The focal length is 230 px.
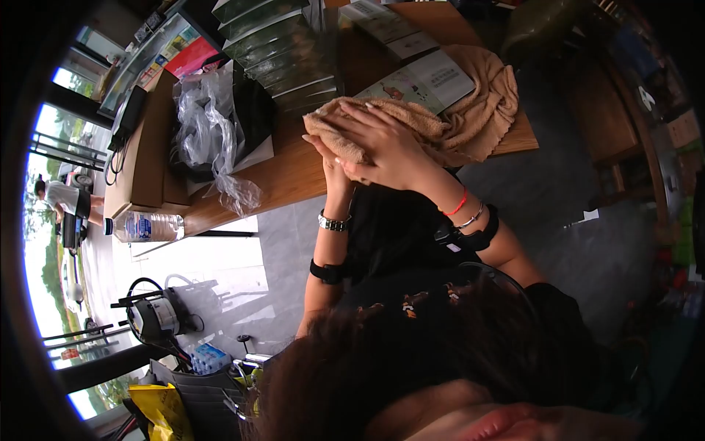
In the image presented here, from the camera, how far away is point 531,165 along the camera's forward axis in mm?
1046

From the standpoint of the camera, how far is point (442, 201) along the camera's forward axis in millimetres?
301

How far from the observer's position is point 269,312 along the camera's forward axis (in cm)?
117.5

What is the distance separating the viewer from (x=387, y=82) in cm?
31.3

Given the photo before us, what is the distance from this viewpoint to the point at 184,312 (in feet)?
4.099

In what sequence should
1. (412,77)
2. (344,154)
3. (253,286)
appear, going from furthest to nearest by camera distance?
(253,286), (412,77), (344,154)

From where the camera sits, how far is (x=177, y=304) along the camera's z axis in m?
1.274

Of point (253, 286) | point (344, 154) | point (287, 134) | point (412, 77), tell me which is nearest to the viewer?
point (344, 154)

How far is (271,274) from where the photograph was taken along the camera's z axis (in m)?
1.178

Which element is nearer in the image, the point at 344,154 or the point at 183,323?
the point at 344,154

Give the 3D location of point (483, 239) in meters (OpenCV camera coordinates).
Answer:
(0.176, 0.024, 0.313)

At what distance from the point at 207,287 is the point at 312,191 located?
1.402 meters

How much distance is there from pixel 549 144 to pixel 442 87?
133.4 centimetres

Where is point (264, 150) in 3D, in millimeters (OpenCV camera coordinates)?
(-193, -136, 376)

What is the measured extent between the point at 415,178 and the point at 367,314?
0.179 m

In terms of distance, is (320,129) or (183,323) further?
(183,323)

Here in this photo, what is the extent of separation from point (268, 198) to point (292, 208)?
80.5cm

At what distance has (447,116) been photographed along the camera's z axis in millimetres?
337

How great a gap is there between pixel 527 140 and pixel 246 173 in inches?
22.07

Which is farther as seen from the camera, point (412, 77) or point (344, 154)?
point (412, 77)

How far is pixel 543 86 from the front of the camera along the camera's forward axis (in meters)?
1.089

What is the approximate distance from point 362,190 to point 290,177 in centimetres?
29.2

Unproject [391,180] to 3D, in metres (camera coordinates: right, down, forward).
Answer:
(0.031, -0.056, 0.292)
